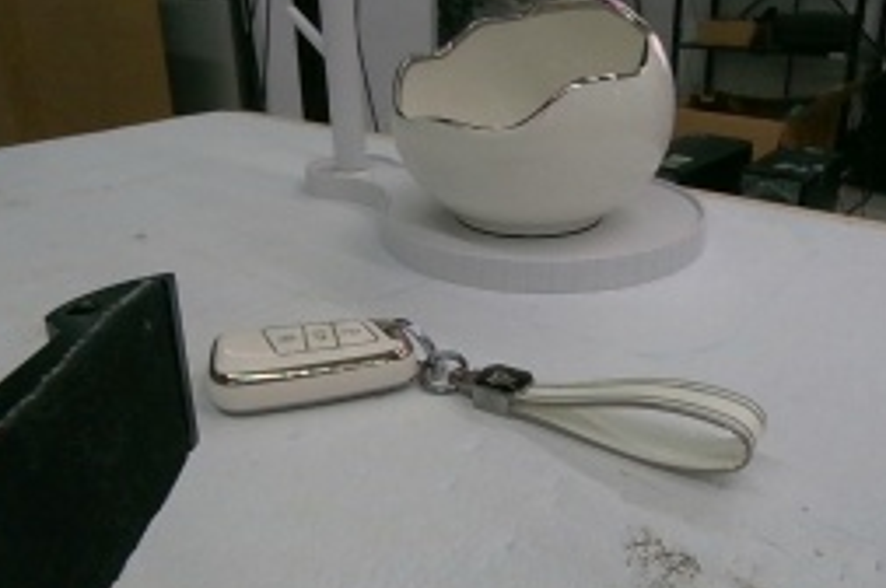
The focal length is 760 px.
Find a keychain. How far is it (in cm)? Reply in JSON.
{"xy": [684, 425], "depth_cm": 23.4}
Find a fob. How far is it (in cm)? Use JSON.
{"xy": [302, 365], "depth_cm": 24.4}
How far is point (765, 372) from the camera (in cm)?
26.3
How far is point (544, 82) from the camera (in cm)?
40.3
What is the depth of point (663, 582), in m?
0.174
